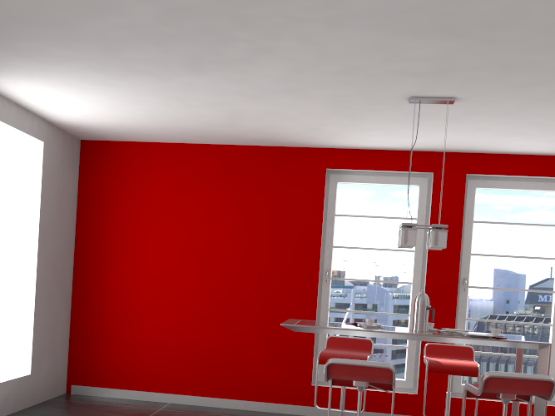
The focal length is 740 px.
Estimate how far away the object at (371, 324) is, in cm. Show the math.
Edge pixels: (357, 324), (382, 324)
Physical size ≈ 18.5 cm
Size in the image = 382 - 357 = 25 px
Distance = focal length * physical size / size in the image = 740 * 18.5 / 25 = 547.6 cm
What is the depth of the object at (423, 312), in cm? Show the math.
Edge pixels: (423, 291), (422, 332)
Physical size ≈ 28.6 cm
Size in the image = sqrt((423 - 422)^2 + (332 - 291)^2) = 41 px
Distance = focal length * physical size / size in the image = 740 * 28.6 / 41 = 516.2 cm
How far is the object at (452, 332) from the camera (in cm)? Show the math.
Edge pixels: (435, 330), (469, 332)
Physical size ≈ 22.9 cm
Size in the image = sqrt((469 - 435)^2 + (332 - 330)^2) = 34 px
Distance = focal length * physical size / size in the image = 740 * 22.9 / 34 = 498.4 cm
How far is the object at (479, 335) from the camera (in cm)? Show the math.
Edge pixels: (464, 333), (498, 336)
Physical size ≈ 22.5 cm
Size in the image = sqrt((498 - 464)^2 + (336 - 333)^2) = 34 px
Distance = focal length * physical size / size in the image = 740 * 22.5 / 34 = 489.7 cm
